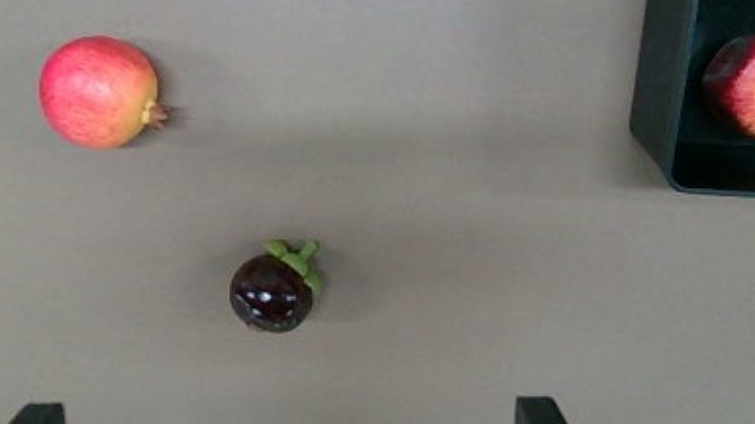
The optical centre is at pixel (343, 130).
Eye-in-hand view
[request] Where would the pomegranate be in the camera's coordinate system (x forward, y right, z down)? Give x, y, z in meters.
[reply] (0.498, -0.158, -0.026)
